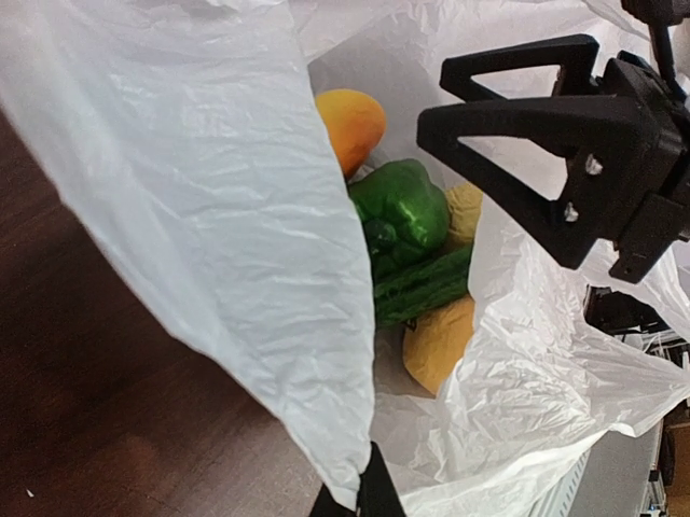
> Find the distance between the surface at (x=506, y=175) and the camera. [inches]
About 4.9 in from the camera.
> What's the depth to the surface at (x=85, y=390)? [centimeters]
Maybe 13.9 cm.
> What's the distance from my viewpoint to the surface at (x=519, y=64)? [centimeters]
About 13.7 cm.
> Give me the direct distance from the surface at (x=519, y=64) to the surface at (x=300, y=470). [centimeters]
Straight line: 24.2 cm.
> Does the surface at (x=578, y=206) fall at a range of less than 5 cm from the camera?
No
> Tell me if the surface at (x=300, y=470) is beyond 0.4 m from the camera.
No
